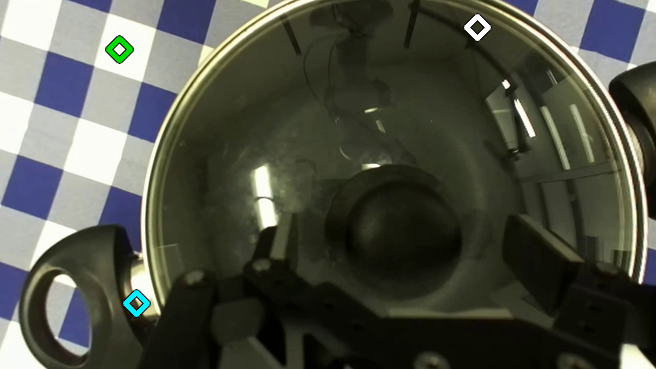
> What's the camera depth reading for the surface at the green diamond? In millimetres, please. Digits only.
307
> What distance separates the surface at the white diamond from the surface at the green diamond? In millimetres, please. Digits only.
273
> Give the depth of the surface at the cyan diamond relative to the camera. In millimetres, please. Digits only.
214
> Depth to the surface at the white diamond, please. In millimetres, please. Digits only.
204
